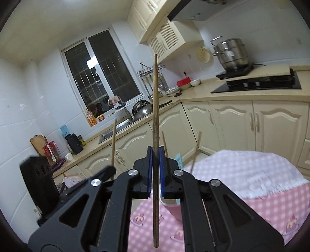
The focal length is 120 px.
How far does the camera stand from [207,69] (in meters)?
1.379

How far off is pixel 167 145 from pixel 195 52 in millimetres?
1232

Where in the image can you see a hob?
[261,83]

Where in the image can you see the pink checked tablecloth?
[271,205]

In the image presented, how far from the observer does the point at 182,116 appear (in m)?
1.332

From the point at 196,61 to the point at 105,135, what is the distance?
155.3 cm

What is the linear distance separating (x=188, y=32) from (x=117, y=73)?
1.151m

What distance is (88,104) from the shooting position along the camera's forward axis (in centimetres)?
153.9

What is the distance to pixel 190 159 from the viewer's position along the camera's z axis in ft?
4.754

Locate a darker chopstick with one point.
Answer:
[155,101]

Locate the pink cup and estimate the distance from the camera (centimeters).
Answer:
(173,210), 21.4 centimeters

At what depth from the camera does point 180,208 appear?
207mm

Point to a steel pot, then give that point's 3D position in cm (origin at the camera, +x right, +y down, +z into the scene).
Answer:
(232, 54), at (57.9, -49.4, 67.9)

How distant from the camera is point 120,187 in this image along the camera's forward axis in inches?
2.47

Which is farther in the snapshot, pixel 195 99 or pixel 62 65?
pixel 62 65

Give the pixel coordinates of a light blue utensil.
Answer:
(179,160)

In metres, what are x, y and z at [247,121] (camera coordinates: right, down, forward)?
(0.629, 0.015, 0.644)

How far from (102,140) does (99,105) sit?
2.065 feet

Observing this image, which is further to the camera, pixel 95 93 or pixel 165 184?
pixel 95 93

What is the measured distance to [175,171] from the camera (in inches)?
3.18

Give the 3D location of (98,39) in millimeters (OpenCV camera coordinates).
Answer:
(-930, -1281, 1450)

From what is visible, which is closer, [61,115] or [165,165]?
[165,165]

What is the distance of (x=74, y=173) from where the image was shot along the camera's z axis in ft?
3.028
